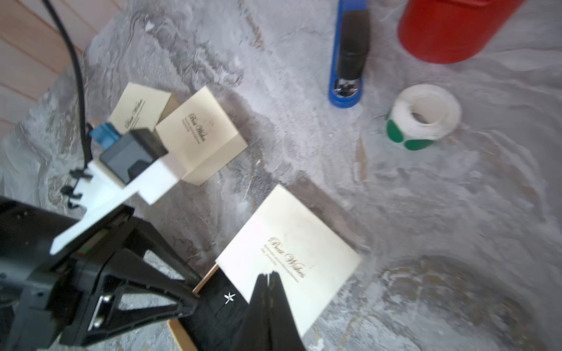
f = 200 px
> I want to know how far pixel (223, 77) is from the blue stapler at (346, 60). I need it in millimetres. Leave out the unit.
172
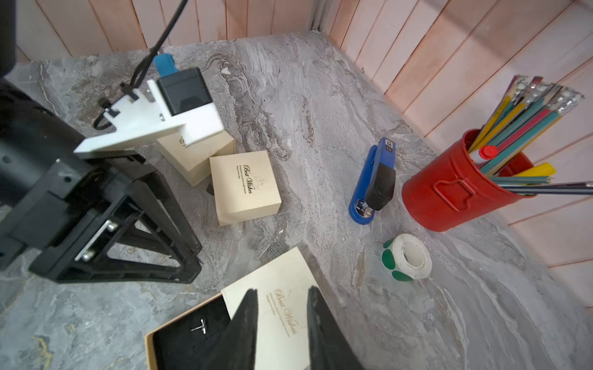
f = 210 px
> I want to know how far the green-dot sticker roll at (407, 256) is from the red pencil cup at (456, 188). I need it in millimetres. Leave out the unit.
100
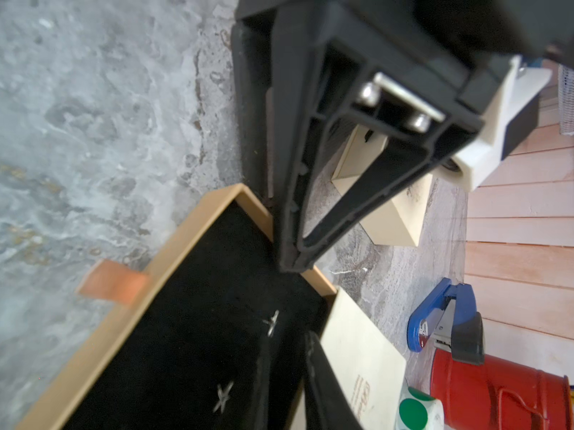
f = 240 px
> I want to know how far pixel (21, 277) is from pixel (428, 247). I need it in millimetres. Leave out the unit.
356
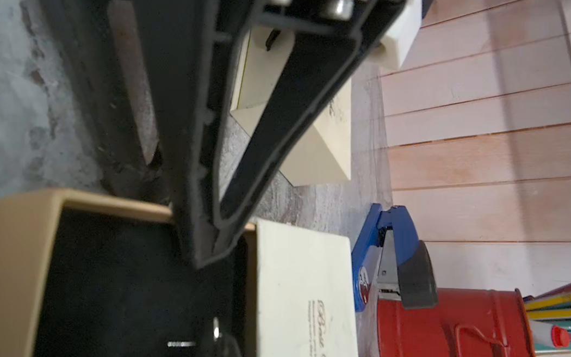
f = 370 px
> I want to know how far pixel (233, 61) is from the earring at (214, 327). I need it in millimetres. Leave out the unit.
71
